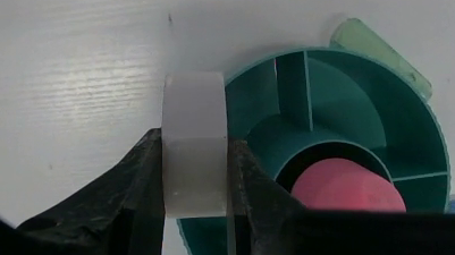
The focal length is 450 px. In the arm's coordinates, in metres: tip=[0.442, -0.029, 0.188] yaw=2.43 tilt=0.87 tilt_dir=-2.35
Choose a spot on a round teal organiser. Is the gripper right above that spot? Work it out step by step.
Round teal organiser: pixel (304, 105)
Spot straight below the gripper: (197, 145)
Offset right in the picture ≈ 0.060 m
Offset up in the picture ≈ 0.012 m
Picture right, in the arm's axes = (cos(yaw), sin(yaw)) = (cos(2.43), sin(2.43)) = (-0.757, 0.653)
Picture up, in the arm's axes = (-sin(yaw), cos(yaw)) = (-0.653, -0.757)
Move = offset right × picture right + offset up × picture up = 0.060 × (-0.757, 0.653) + 0.012 × (-0.653, -0.757) = (-0.053, 0.030) m
New position = tip + move = (0.442, -0.029) + (-0.053, 0.030) = (0.389, 0.001) m
Distance to move = √((-0.053)² + 0.030²) = 0.061 m
Lined up (within 0.02 m)? 0.061 ≥ 0.02, so no
